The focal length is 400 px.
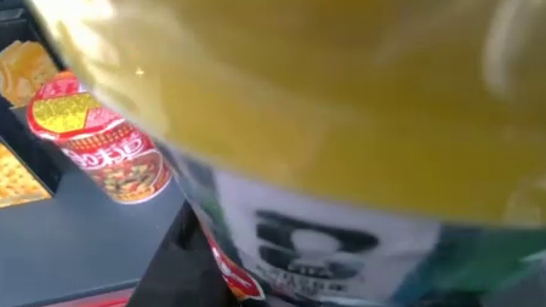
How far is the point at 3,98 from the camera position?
32.4cm

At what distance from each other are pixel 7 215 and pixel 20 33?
0.175 meters

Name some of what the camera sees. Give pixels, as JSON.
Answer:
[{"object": "chips can", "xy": [367, 86]}]

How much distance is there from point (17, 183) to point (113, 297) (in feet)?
0.441

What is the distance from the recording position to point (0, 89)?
44.2 centimetres

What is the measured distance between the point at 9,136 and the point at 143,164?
106 millimetres

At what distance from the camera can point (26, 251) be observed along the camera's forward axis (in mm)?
343

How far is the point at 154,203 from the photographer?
1.191 ft

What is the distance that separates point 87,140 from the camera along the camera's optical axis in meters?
0.285

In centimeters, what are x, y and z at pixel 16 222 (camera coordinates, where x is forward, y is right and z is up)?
(36.4, -22.5, -6.1)

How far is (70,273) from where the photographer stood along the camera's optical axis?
1.067 ft

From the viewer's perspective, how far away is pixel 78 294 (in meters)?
0.314

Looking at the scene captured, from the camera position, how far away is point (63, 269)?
12.93 inches

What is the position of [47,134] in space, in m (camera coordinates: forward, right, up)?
(0.283, -0.154, 0.013)

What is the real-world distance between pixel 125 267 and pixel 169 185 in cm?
8.3
